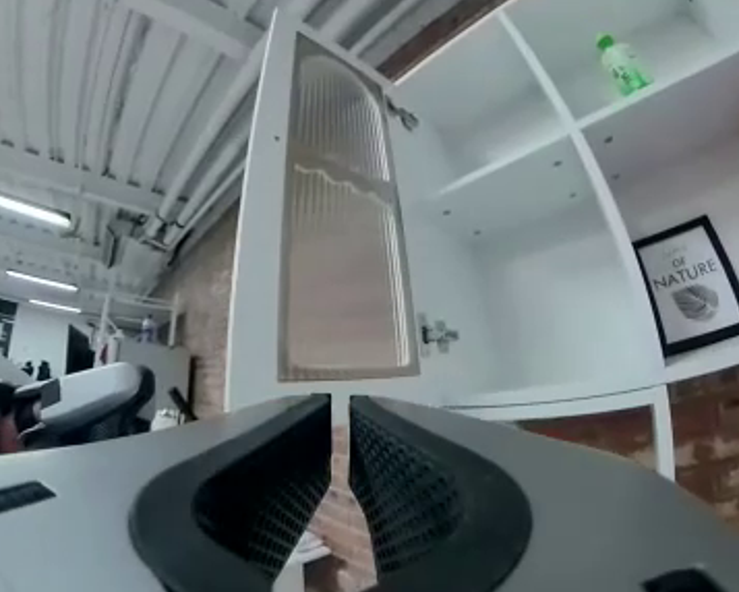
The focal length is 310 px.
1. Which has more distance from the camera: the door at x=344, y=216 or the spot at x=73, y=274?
the spot at x=73, y=274
